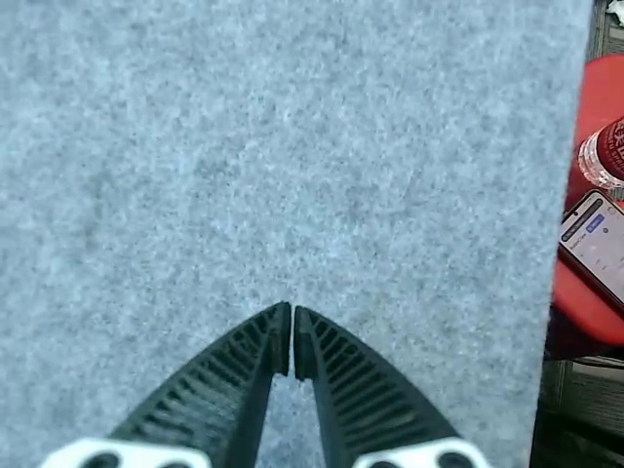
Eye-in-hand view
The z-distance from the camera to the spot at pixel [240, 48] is 14.9cm.
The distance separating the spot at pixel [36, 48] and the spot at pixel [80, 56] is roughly 1.5cm.
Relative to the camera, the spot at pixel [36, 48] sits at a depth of 14.7cm.
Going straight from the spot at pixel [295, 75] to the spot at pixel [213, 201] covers 5.1cm.
